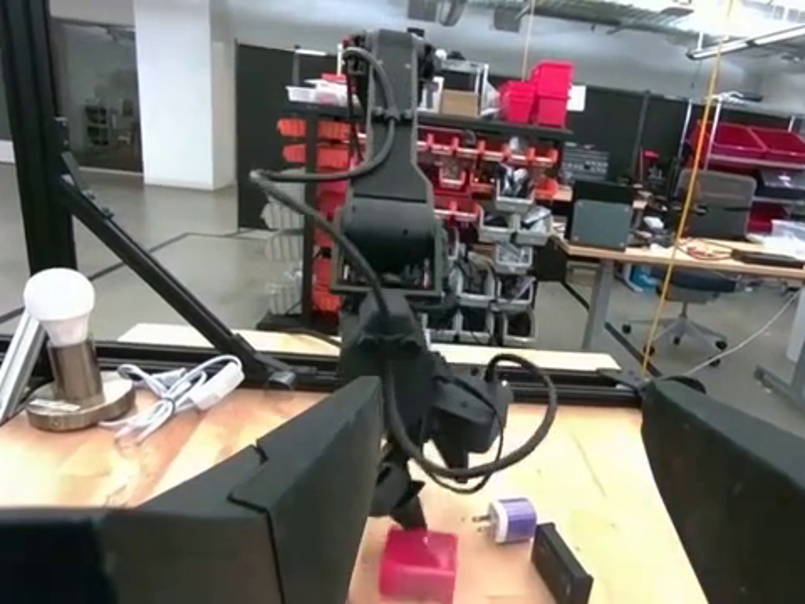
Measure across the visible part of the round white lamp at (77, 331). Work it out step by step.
True size: about 15.9 cm
Opposite edges: (76, 271), (81, 429)
Size in the image = sqrt((81 - 76)^2 + (429 - 271)^2) = 158 px
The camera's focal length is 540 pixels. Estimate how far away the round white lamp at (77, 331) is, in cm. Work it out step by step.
Depth = focal length * true size / size in the image = 540 * 15.9 / 158 = 54.3 cm
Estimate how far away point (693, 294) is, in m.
3.228
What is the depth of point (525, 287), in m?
2.443
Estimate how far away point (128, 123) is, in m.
4.961
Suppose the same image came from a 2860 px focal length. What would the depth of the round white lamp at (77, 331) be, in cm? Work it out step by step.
Depth = focal length * true size / size in the image = 2860 * 15.9 / 158 = 287.8 cm
